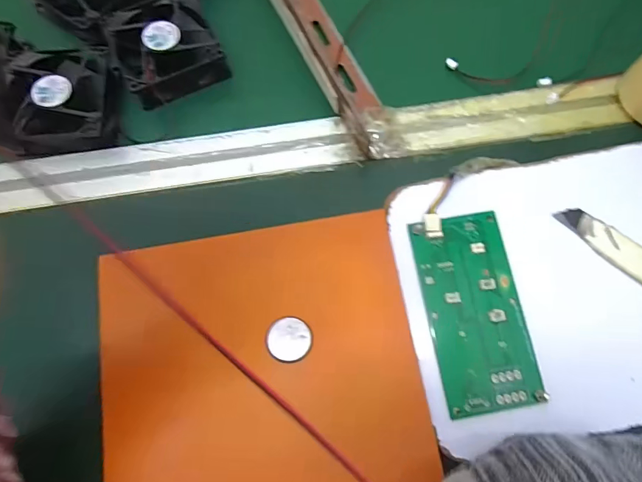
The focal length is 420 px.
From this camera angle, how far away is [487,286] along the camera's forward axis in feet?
0.92

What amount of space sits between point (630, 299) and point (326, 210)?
233 mm

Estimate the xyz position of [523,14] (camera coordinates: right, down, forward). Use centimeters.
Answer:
(19.4, -21.3, 39.8)

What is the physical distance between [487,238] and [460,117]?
0.12m

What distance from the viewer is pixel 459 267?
289mm

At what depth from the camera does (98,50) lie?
36.2 cm

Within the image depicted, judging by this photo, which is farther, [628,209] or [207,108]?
[207,108]

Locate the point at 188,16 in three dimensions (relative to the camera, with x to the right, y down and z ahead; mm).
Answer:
(-108, -185, 369)

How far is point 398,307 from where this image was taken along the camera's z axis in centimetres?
28.4

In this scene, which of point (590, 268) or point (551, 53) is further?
point (551, 53)

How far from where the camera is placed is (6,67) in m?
0.36

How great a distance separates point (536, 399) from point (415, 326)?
0.09m

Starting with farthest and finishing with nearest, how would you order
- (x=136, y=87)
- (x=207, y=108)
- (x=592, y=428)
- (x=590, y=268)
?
(x=207, y=108)
(x=136, y=87)
(x=590, y=268)
(x=592, y=428)

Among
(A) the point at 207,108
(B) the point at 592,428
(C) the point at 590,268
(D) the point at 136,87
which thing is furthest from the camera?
(A) the point at 207,108

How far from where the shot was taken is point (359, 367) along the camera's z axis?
0.27m

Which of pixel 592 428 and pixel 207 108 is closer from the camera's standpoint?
pixel 592 428

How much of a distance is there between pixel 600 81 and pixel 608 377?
246mm

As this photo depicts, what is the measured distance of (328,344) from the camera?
274mm

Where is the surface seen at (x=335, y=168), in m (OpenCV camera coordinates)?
(0.013, -0.057, 0.343)

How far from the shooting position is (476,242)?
29.3cm

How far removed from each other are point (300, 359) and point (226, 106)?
0.847 feet

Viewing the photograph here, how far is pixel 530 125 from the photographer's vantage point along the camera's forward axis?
1.124 feet
